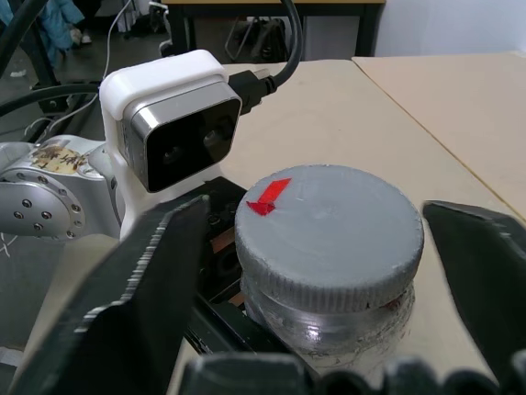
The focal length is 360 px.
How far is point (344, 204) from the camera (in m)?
0.097
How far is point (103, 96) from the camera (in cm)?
12.3
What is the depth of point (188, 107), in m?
0.125
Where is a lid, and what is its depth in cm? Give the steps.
Pixel: (329, 231)
Endpoints: (236, 239), (422, 239)
Apparent size = 422 − 236 = 186 px
Physical size ≈ 4.6 cm
Depth = focal length × physical size ÷ apparent size = 360 × 4.6 ÷ 186 = 8.9 cm
